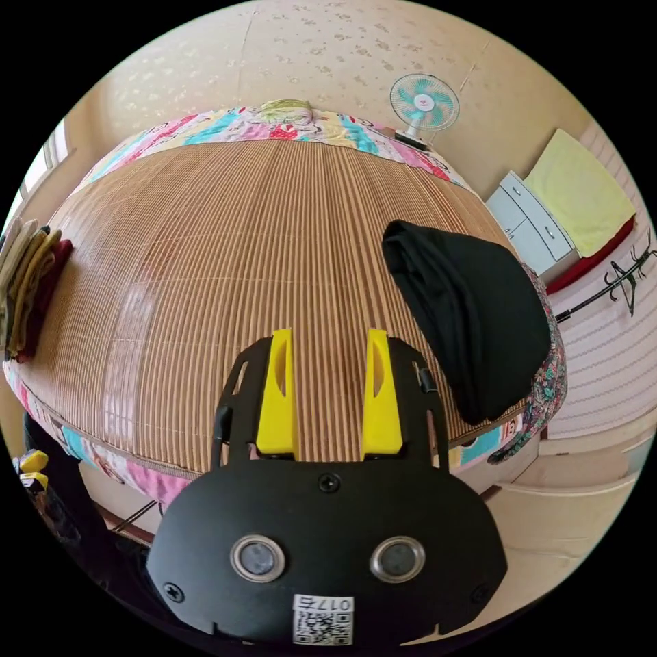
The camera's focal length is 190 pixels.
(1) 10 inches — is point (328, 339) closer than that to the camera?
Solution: Yes.
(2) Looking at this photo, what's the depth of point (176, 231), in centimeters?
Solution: 22.7 centimeters.
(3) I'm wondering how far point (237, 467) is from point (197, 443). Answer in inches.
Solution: 6.3 inches.
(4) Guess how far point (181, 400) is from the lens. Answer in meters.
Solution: 0.160 meters.
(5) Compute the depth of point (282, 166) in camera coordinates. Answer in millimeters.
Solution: 338 millimeters.
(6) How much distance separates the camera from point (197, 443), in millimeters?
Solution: 148 millimeters.
